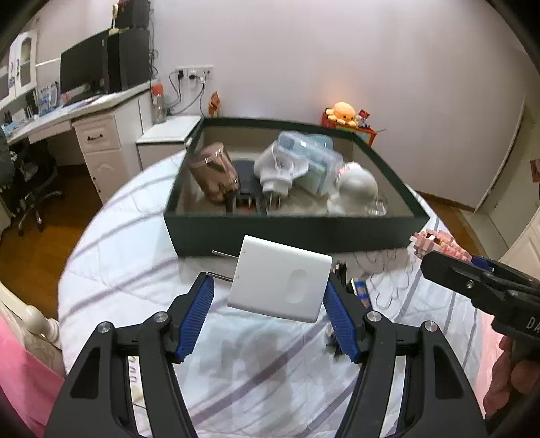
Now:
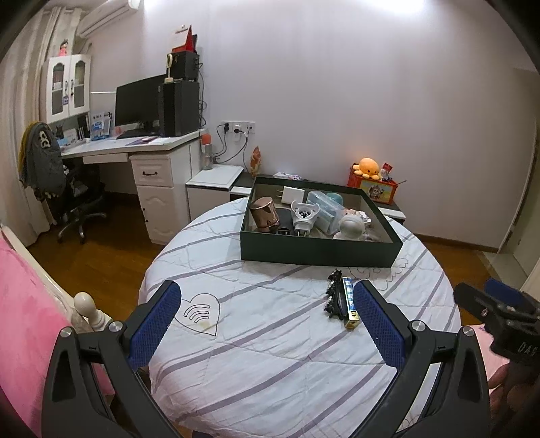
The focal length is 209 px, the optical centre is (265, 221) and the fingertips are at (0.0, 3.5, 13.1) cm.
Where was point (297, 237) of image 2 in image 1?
[264, 217]
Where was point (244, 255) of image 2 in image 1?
[180, 251]
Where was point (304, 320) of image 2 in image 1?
[295, 368]
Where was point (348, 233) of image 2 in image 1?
[352, 199]
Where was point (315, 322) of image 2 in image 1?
[313, 368]
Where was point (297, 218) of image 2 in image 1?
[268, 174]
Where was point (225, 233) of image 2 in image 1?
[156, 209]
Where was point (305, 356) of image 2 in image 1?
[302, 429]
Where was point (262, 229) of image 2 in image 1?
[213, 197]
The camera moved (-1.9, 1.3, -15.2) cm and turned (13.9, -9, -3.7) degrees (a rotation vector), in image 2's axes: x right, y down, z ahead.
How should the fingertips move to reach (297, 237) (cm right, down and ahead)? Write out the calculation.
Match in image 1: (264, 217)
Lens distortion: small
With the camera's turn undone = (264, 217) rotated by (-13.9, 9, 3.7) degrees = (296, 270)
Disparity in y = 270 - 237 = 33 px
Pixels from centre = 270 - 221 = 49 px
Depth = (focal length * move down - pixels from centre * move ahead) / disparity = (209 * 1.3 - 49 * (-15.2)) / 33 = (271.7 - (-744.8)) / 33 = 1016.5 / 33 = 30.8 cm
Right of the camera = (x - centre x) * depth / focal length = (297 - 265) * 30.8 / 209 = 4.7 cm
Down from the camera = (y - centre y) * depth / focal length = (237 - 221) * 30.8 / 209 = 2.4 cm
From the fingertips = (right, down, depth) - fingertips = (4.7, 2.4, 30.8) - (0.0, 3.5, 13.1) = (4.7, -1.1, 17.7) cm
Would closing now pinch that exact spot? no
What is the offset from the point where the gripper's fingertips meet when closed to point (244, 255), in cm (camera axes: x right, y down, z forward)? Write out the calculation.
Match in image 1: (180, 251)
Lens distortion: small
With the camera's turn undone = (180, 251) rotated by (-13.9, 9, 3.7) degrees = (209, 298)
Disparity in y = 298 - 255 = 43 px
Pixels from centre = 298 - 221 = 77 px
Depth = (focal length * move down - pixels from centre * move ahead) / disparity = (209 * 1.3 - 77 * (-15.2)) / 43 = (271.7 - (-1170.4)) / 43 = 1442.1 / 43 = 33.5 cm
Right of the camera = (x - centre x) * depth / focal length = (244 - 265) * 33.5 / 209 = -3.4 cm
Down from the camera = (y - centre y) * depth / focal length = (255 - 221) * 33.5 / 209 = 5.4 cm
From the fingertips = (right, down, depth) - fingertips = (-3.4, 5.4, 33.5) - (0.0, 3.5, 13.1) = (-3.4, 1.9, 20.4) cm
Would closing now pinch that exact spot? no
